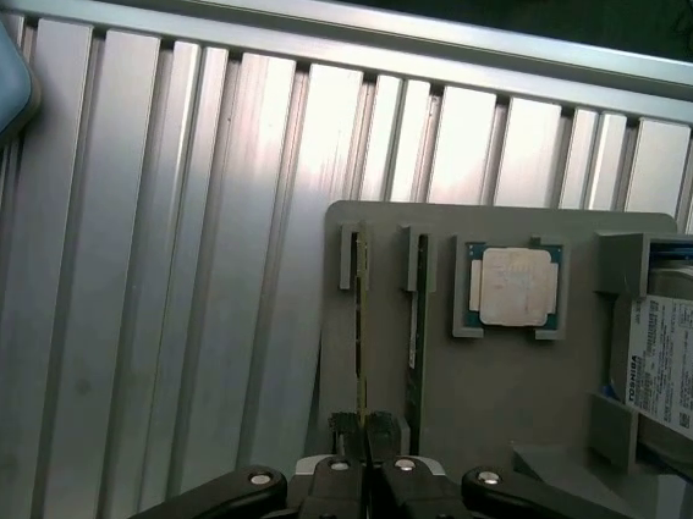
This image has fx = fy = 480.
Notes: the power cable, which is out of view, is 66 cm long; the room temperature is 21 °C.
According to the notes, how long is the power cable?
66 cm long
In this picture, how far from the camera is the grey holder seen at <484, 395>?
approximately 11.1 inches
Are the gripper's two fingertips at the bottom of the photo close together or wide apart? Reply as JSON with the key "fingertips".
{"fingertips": "close together"}
Point <411, 301> and the grey holder seen at <484, 395>: distance?
approximately 2.8 inches
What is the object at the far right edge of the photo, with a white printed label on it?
It looks like a Toshiba drive sitting in a grey holder.
Using depth, how far is point <473, 209> from point <238, 283>?
approximately 5.7 inches
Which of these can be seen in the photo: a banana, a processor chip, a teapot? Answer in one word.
Processor
